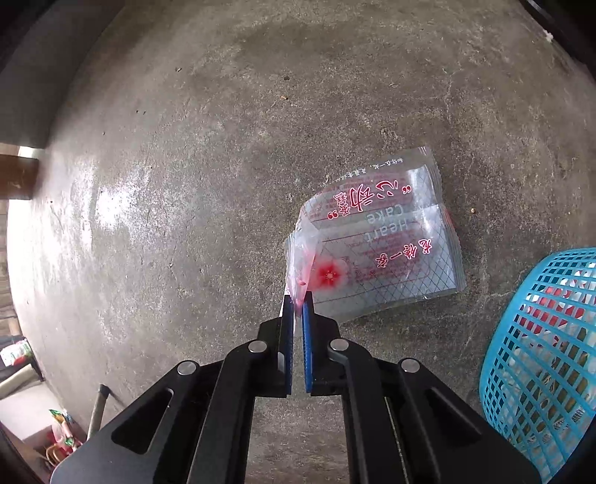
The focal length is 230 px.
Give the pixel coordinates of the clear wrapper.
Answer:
[376,242]

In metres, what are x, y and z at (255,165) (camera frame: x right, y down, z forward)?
(-0.037, -0.073, 0.197)

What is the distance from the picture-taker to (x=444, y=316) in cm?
17.4

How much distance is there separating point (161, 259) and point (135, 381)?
0.243 metres

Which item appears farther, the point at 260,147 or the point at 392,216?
the point at 260,147

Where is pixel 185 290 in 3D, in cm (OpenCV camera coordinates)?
(-11.9, 4.8, 22.2)

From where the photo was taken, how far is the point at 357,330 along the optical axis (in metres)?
0.191

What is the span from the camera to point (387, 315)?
18.6cm

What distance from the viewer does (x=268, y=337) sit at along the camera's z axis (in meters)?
0.089

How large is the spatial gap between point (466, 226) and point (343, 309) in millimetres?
136

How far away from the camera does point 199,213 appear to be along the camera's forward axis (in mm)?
212

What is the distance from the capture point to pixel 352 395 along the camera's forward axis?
5.5 cm

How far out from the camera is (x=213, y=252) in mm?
212

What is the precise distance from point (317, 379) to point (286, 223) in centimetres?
14.4

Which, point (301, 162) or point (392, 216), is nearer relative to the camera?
point (392, 216)

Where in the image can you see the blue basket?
(540, 354)

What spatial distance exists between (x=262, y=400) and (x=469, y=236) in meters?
0.276

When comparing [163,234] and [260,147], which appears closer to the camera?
[260,147]

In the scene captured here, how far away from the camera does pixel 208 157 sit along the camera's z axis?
0.674 feet
